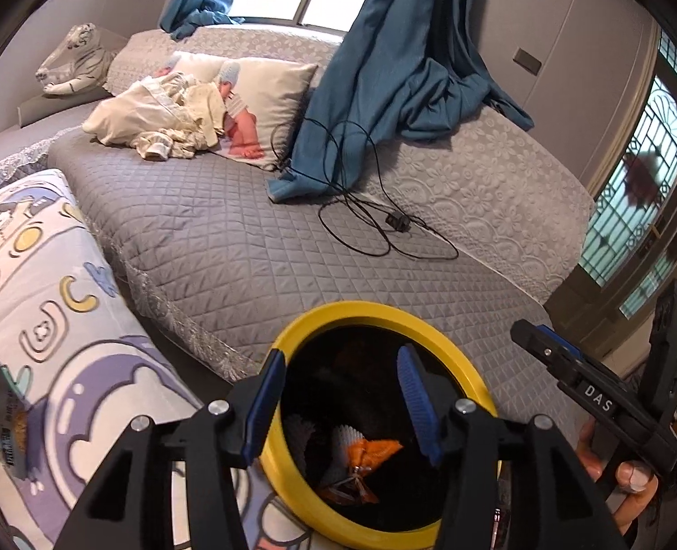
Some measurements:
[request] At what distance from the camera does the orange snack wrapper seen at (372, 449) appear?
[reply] 0.364 m
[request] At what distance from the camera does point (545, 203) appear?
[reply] 0.692 m
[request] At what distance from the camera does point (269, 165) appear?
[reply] 0.761 m
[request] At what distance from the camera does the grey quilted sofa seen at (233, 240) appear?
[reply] 0.467 m
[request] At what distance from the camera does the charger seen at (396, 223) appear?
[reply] 0.758 m
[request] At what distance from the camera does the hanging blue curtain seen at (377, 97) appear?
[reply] 0.694 m
